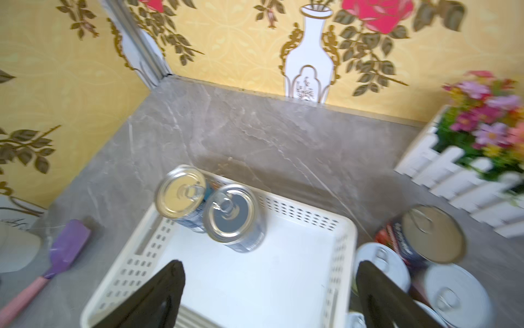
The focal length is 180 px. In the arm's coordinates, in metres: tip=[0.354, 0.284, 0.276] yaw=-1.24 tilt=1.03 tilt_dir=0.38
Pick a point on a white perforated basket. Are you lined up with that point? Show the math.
White perforated basket: at (282, 285)
Going straight down, the gripper lands at: (281, 284)
Offset right in the picture ~ 0.002 m
Offset up in the picture ~ -0.001 m
Picture right, in the arm's axes = (cos(yaw), sin(yaw)) = (cos(-1.24), sin(-1.24)) = (0.325, -0.946)
Picture up, in the arm's axes = (-sin(yaw), cos(yaw)) = (0.946, 0.325)
Move = offset right * picture right + offset up * picture up = 0.002 * (0.325, -0.946) + (-0.001) * (0.946, 0.325) = (0.000, -0.002) m
New position = tip + move = (0.354, 0.284) + (0.000, -0.002) = (0.354, 0.282) m
Distance to move = sqrt(0.000**2 + (-0.002)**2) = 0.002 m
Lined up (within 0.02 m)? 0.002 < 0.02, so yes
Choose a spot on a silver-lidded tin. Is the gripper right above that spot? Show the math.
Silver-lidded tin: at (233, 222)
Going straight down, the gripper lands at: (281, 284)
Offset right in the picture ~ -0.065 m
Offset up in the picture ~ 0.071 m
Picture right, in the arm's axes = (cos(yaw), sin(yaw)) = (cos(-1.24), sin(-1.24)) = (0.325, -0.946)
Picture up, in the arm's axes = (-sin(yaw), cos(yaw)) = (0.946, 0.325)
Move = offset right * picture right + offset up * picture up = -0.065 * (0.325, -0.946) + 0.071 * (0.946, 0.325) = (0.046, 0.085) m
New position = tip + move = (0.354, 0.284) + (0.046, 0.085) = (0.400, 0.369) m
Distance to move = sqrt(0.046**2 + 0.085**2) = 0.097 m
Lined up (within 0.02 m)? 0.097 >= 0.02, so no
